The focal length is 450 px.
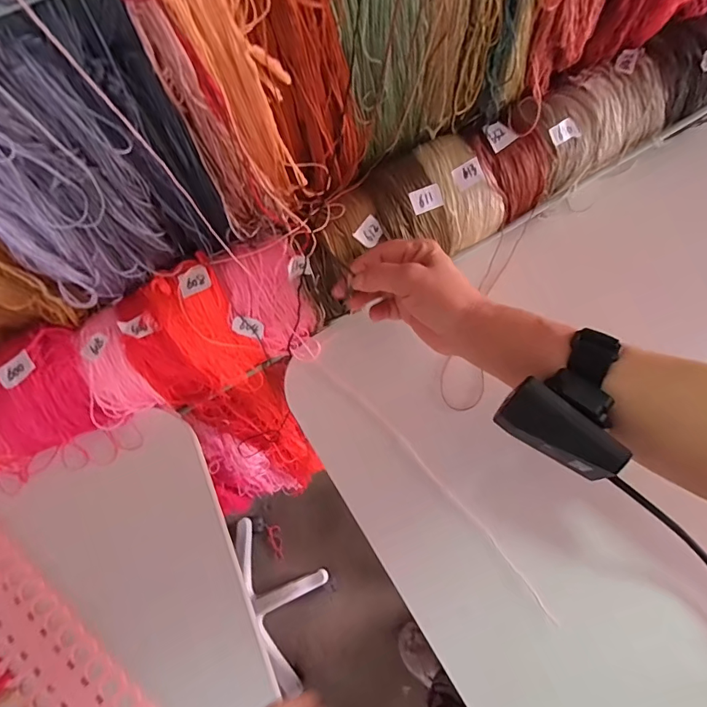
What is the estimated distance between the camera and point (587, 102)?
1.224ft

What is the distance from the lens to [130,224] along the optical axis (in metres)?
0.301

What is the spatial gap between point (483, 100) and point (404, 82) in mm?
77

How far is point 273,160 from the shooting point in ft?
1.034

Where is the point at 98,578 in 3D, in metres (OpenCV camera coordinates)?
(-0.190, 0.168, 0.342)

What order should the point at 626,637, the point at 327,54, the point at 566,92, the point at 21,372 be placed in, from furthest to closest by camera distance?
the point at 566,92 → the point at 21,372 → the point at 626,637 → the point at 327,54

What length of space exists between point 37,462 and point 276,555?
93.8 cm

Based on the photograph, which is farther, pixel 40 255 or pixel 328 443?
pixel 328 443

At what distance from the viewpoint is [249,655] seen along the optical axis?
31.8 cm

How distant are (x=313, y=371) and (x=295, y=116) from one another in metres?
0.196

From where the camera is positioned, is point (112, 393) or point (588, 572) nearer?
point (588, 572)

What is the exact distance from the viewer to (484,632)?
31.8 centimetres

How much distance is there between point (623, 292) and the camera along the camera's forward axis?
823 millimetres

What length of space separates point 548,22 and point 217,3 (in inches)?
8.98

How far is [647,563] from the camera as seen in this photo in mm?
323

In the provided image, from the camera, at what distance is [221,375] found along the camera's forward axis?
1.251 feet

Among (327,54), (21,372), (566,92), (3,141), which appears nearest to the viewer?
(3,141)

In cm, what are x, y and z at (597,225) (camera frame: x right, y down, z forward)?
(43.1, -22.6, 78.6)

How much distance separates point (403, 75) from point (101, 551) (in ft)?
1.352

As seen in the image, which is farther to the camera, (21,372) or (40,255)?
(21,372)

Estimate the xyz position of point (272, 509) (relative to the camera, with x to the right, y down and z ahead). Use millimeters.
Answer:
(-219, 425, 1240)

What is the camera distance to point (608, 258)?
2.652 ft

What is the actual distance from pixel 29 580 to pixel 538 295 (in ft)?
3.027
